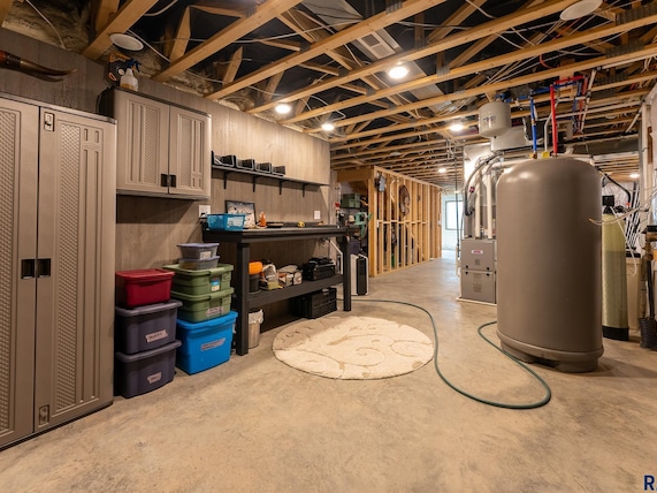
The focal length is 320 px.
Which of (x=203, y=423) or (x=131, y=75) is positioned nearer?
(x=203, y=423)

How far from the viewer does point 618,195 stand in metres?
9.03

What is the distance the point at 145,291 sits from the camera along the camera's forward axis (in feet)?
7.26

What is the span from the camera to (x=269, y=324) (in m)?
3.75

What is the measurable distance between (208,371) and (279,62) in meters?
2.60

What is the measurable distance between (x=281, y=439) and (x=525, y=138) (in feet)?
14.6

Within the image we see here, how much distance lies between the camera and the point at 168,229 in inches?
115

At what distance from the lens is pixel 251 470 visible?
147cm

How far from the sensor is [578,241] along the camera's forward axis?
7.80ft

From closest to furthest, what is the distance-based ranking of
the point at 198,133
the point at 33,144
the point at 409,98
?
the point at 33,144 → the point at 198,133 → the point at 409,98

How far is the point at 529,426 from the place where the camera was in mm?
1804

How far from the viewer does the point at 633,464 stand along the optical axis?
1511 mm

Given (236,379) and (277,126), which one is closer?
(236,379)

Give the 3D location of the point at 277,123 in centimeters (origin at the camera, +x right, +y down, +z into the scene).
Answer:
(-64, -156, 406)

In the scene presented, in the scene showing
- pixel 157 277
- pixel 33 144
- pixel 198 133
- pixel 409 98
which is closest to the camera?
pixel 33 144

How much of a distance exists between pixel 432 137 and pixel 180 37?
4.18m

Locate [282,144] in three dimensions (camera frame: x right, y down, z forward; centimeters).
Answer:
(-60, -132, 414)

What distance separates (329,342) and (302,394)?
964mm

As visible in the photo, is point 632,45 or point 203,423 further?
point 632,45

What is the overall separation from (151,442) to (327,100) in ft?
12.6

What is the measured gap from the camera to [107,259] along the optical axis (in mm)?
1978

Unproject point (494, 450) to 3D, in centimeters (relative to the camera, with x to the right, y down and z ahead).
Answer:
(83, 102, 160)

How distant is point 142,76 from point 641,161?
525 cm
